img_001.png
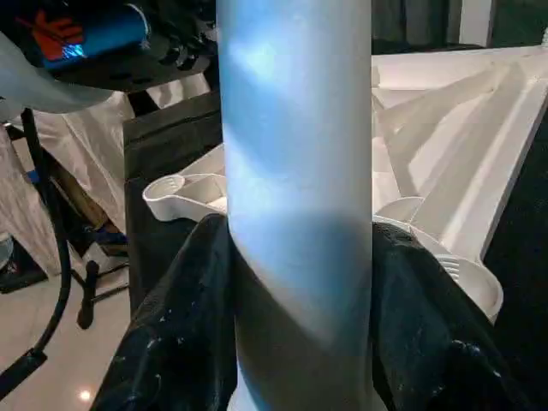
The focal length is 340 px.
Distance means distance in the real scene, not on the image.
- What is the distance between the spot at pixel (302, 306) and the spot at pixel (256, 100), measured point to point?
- 2 inches.
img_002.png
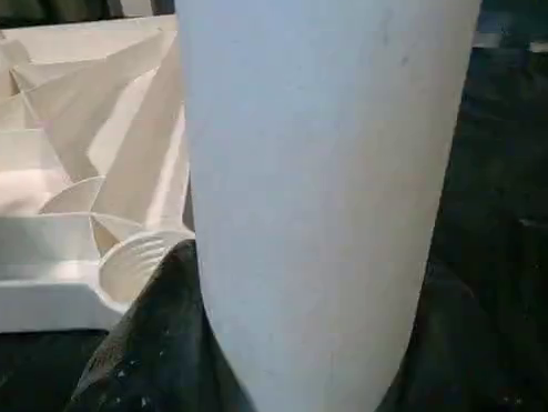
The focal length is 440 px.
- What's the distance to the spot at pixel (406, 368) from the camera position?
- 3 inches.
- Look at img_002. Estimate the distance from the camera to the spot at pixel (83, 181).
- 12 inches.
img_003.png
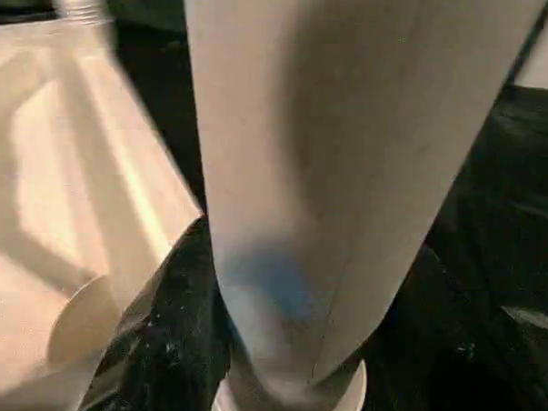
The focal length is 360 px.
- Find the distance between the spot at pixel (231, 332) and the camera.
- 3 inches.
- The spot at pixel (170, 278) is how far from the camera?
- 3 inches.
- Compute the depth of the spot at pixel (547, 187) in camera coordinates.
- 10 inches.
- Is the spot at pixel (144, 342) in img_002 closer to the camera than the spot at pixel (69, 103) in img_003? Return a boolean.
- True
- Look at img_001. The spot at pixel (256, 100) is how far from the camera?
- 3 inches.
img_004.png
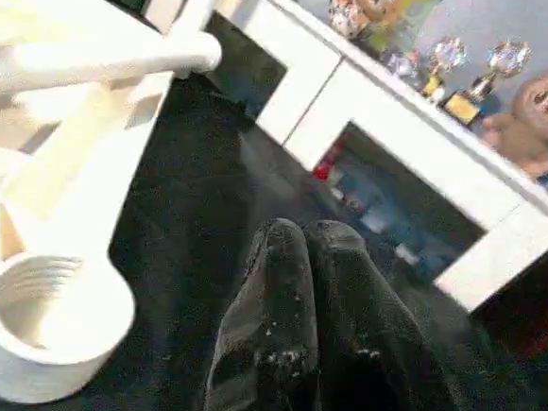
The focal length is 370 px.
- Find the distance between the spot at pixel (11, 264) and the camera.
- 6 inches.
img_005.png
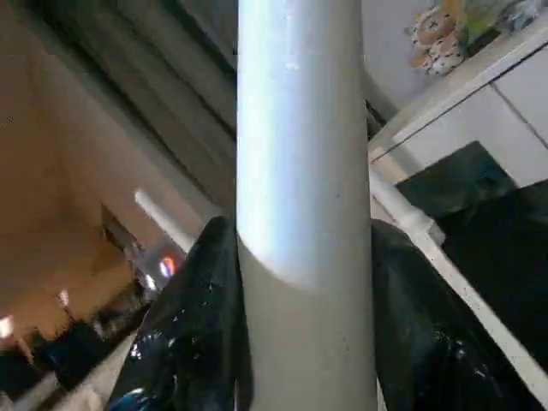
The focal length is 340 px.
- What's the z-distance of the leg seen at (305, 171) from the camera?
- 3 inches.
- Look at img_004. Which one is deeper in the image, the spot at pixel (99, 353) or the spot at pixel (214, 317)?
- The spot at pixel (214, 317).
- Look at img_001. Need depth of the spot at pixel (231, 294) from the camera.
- 4 inches.
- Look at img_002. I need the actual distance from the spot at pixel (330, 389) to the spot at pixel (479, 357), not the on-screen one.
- 1 inch.
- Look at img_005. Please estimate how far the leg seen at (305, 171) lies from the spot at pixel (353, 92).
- 1 inch.
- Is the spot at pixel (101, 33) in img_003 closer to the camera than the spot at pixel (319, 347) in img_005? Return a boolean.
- False
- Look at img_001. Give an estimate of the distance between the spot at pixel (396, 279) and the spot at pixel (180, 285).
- 2 inches.
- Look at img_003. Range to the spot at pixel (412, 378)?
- 3 inches.
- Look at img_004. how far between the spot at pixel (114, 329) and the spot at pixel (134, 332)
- 2 inches.
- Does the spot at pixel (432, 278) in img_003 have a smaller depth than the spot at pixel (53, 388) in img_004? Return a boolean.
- True
